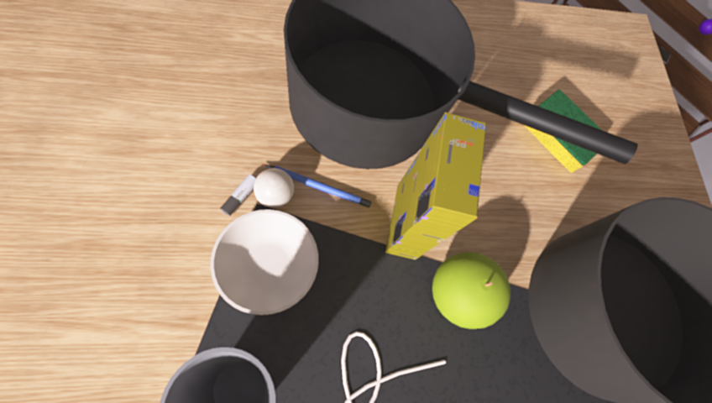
camera range to pixel (47, 117): 44.0 centimetres.
proximity winner the box at (438, 188) vs the bowl at (264, 262): The box.
the box at (438, 188) distance from the ball at (274, 187): 18.5 centimetres.
lens-to-ball at (274, 187) distance: 40.6 centimetres.
measured depth of the pen at (324, 187): 45.1 centimetres.
the bowl at (264, 262) to the pen at (324, 187) straight line: 10.8 centimetres.
camera-to-pixel (525, 206) distance: 49.0 centimetres.
closest between pixel (307, 207) and pixel (362, 54): Pixel (307, 207).
